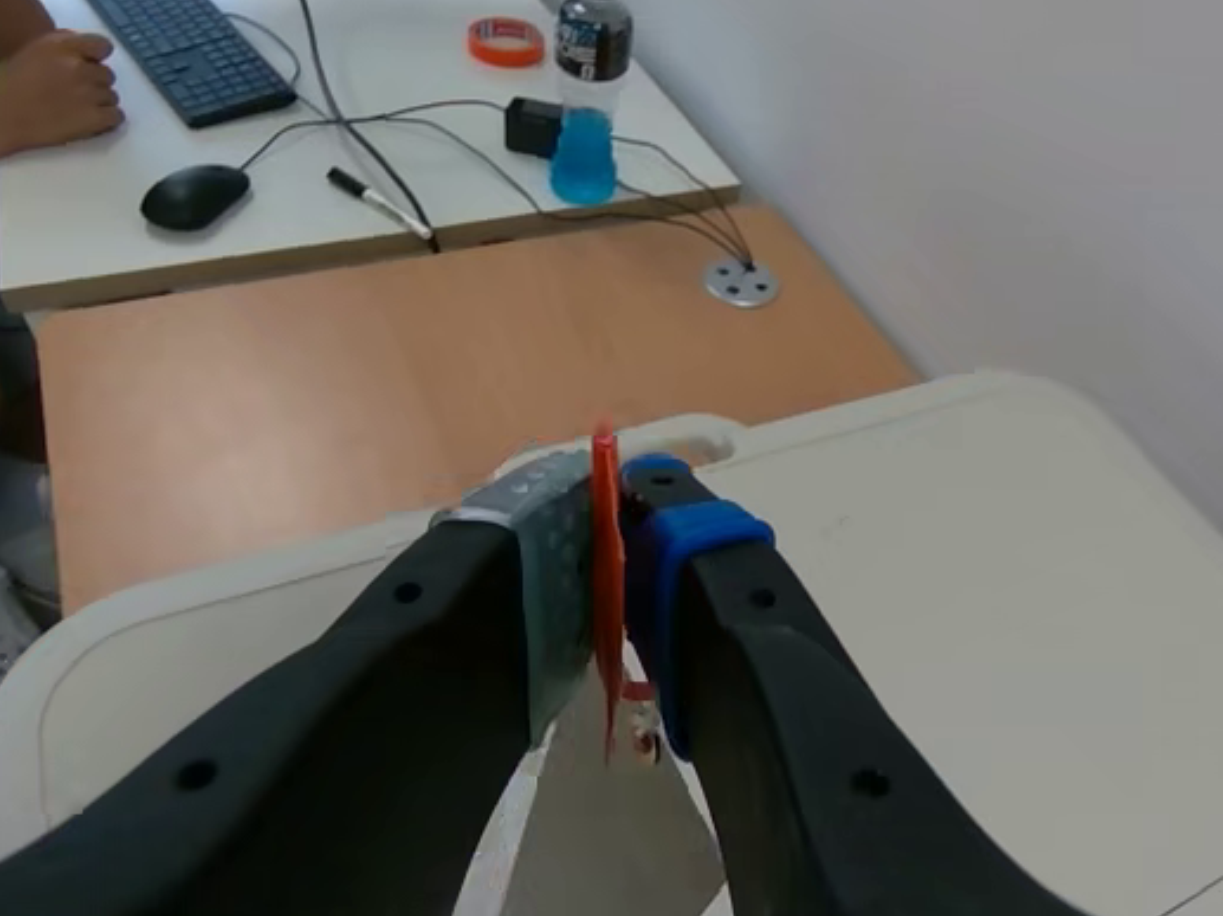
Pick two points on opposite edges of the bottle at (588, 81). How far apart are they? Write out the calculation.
Physical span ~ 5.7 cm
Endpoints: (559, 79), (620, 85)
Span in the image = sqrt((620 - 559)**2 + (85 - 79)**2) = 61 px
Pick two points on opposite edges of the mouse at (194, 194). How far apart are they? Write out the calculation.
Physical span ~ 5.5 cm
Endpoints: (173, 173), (217, 217)
Span in the image = sqrt((217 - 173)**2 + (217 - 173)**2) = 62 px
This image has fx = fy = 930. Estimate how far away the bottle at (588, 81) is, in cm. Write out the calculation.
Distance from the camera = focal length * physical span / span in the image = 930 * 5.7 / 61 = 86.9 cm
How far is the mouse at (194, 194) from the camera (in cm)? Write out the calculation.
Distance from the camera = focal length * physical span / span in the image = 930 * 5.5 / 62 = 82.5 cm
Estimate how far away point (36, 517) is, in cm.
122.4
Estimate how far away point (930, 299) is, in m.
0.823
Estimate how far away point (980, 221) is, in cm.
74.7
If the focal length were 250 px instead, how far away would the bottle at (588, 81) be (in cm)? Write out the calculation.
Distance from the camera = focal length * physical span / span in the image = 250 * 5.7 / 61 = 23.4 cm
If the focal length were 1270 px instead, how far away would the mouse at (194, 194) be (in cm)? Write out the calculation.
Distance from the camera = focal length * physical span / span in the image = 1270 * 5.5 / 62 = 112.7 cm
